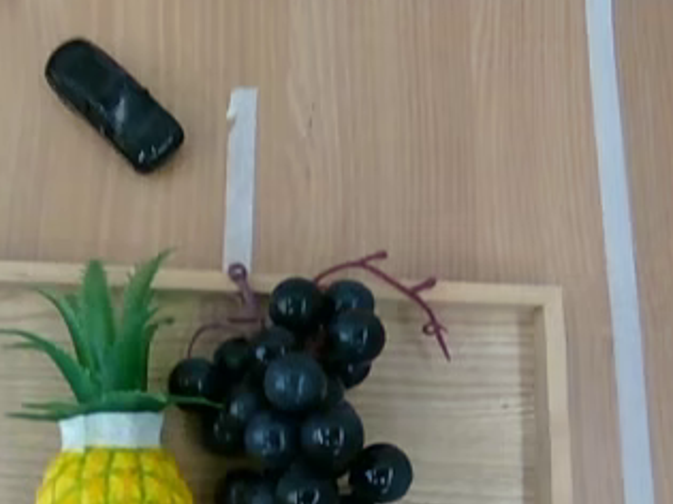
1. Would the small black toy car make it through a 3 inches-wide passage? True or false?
true
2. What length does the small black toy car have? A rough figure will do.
Probably 3 inches.
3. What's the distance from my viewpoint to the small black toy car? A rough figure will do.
14 inches from the camera.
